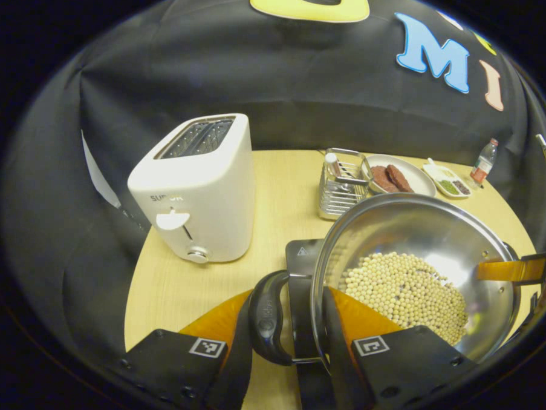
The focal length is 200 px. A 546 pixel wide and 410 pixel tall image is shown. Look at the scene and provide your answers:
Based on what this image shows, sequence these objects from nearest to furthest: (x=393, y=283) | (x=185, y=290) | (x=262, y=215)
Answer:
(x=393, y=283), (x=185, y=290), (x=262, y=215)

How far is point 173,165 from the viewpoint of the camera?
190mm

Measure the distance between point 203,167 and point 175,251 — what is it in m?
0.174

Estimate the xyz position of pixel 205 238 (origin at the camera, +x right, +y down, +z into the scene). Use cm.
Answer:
(-8.9, 5.0, 23.7)

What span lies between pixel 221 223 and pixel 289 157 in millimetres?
368

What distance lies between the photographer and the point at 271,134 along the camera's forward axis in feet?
1.697

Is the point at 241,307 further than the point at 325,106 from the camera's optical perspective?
No

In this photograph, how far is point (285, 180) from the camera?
1.482 feet

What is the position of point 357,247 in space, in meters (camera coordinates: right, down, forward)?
(0.100, 0.058, 0.209)

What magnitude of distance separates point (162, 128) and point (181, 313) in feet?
1.789

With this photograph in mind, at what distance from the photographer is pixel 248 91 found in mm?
413

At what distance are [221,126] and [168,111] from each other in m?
0.294

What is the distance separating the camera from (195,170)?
182mm

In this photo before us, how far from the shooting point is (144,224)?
745mm

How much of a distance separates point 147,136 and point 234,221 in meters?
0.511

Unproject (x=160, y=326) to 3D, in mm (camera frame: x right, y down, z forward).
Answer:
(-177, 208, 200)

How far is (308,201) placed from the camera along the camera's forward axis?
398mm

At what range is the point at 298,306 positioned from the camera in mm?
180

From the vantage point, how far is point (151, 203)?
0.616 feet

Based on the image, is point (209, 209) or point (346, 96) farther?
point (346, 96)

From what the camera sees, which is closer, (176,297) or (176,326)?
(176,326)

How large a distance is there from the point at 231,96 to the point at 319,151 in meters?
0.314

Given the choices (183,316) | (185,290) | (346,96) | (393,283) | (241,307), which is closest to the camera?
(241,307)
